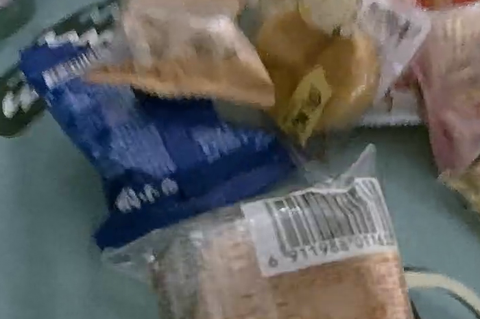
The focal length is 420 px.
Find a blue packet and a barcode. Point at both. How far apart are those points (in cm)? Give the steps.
Blue packet: pixel (168, 161), depth ~ 14.0 cm
Barcode: pixel (305, 228), depth ~ 9.3 cm
Offset in the image plane ~ 5.0 cm
Depth offset = 14.0 - 9.3 = 4.7 cm
Straight-line distance = sqrt(offset in the image plane**2 + depth offset**2) = sqrt(5.0**2 + 4.7**2) = 6.9 cm
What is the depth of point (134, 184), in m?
0.14
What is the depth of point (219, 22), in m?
0.14
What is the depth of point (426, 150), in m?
0.20
